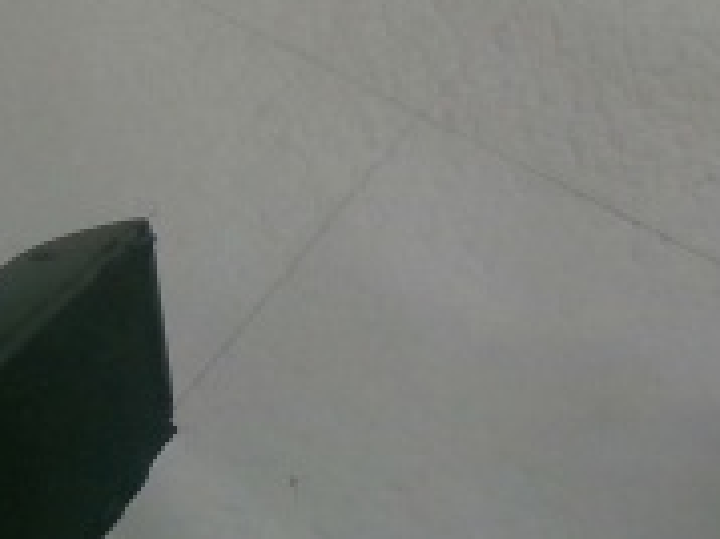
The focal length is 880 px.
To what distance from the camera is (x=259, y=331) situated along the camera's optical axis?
6.47 inches

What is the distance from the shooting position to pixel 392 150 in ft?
0.572

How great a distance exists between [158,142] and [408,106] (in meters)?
0.053

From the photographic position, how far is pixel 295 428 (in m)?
0.154

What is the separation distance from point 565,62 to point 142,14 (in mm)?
100

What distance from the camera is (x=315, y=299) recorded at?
0.539ft

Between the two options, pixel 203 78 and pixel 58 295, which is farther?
pixel 203 78

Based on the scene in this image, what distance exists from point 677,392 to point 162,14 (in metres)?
0.143

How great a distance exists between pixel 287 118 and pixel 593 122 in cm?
6.3

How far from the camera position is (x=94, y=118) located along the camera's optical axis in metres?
0.198

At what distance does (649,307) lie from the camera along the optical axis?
0.146 metres

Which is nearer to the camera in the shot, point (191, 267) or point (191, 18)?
point (191, 267)

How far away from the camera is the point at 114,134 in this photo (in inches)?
7.67

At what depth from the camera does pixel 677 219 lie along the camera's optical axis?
0.497ft

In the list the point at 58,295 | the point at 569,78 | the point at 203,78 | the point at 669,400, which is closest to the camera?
the point at 58,295

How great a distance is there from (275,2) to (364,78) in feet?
0.109

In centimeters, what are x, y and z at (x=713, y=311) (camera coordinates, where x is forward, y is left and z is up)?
(14.2, -6.0, -0.7)

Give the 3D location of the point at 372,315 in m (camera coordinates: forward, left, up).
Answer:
(0.160, -0.003, -0.008)

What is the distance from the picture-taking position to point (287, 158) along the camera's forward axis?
7.10 inches

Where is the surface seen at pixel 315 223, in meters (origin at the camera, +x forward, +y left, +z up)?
(0.172, 0.008, 0.009)

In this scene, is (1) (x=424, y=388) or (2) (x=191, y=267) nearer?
(1) (x=424, y=388)

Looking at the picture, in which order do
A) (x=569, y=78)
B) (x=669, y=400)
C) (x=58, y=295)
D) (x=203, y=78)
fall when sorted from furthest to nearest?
(x=203, y=78)
(x=569, y=78)
(x=669, y=400)
(x=58, y=295)
